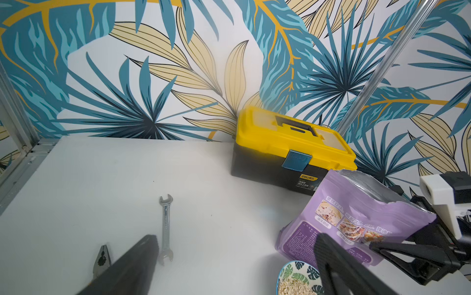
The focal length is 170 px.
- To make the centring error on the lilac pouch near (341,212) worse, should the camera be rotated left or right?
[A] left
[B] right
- [A]
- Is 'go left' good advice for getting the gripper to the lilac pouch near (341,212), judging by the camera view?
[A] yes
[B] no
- [B]
